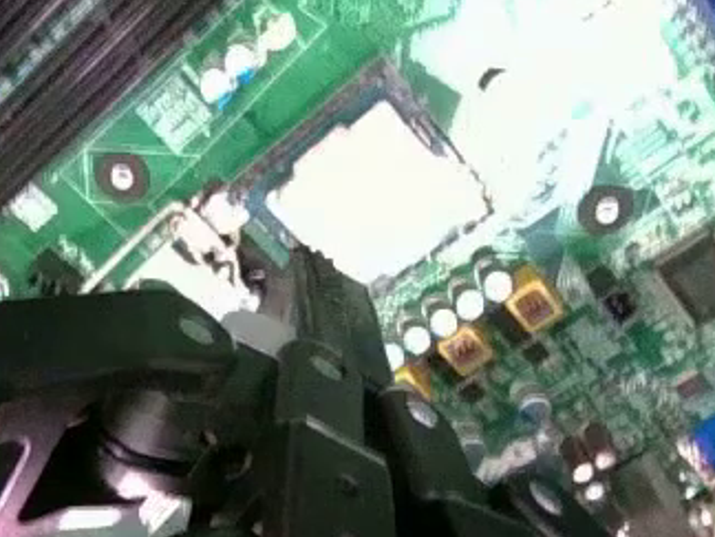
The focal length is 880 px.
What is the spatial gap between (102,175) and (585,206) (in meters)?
0.106

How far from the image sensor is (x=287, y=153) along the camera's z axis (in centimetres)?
18.6

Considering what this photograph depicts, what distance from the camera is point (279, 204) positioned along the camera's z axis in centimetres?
18.9

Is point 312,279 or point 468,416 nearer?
point 312,279

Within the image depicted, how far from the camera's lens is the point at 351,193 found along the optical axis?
0.618 feet

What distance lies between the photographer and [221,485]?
0.108 m

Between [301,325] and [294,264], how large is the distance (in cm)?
2.4

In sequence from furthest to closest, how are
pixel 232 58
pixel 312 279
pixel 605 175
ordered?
pixel 605 175 > pixel 232 58 > pixel 312 279

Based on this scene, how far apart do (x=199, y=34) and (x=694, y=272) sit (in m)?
0.121

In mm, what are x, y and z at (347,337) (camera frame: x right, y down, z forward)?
(-2, 11, 144)

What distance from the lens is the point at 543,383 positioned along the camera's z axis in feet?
0.732

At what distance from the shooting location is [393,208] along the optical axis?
0.626 ft

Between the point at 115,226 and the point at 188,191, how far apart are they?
19mm

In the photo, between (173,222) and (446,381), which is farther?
(446,381)

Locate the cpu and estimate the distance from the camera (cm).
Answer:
[376,191], 18.8 cm

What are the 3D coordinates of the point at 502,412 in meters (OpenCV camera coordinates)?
(0.036, 0.037, 0.226)

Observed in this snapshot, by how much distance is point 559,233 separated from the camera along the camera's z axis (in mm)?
204

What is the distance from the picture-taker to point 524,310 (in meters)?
0.204
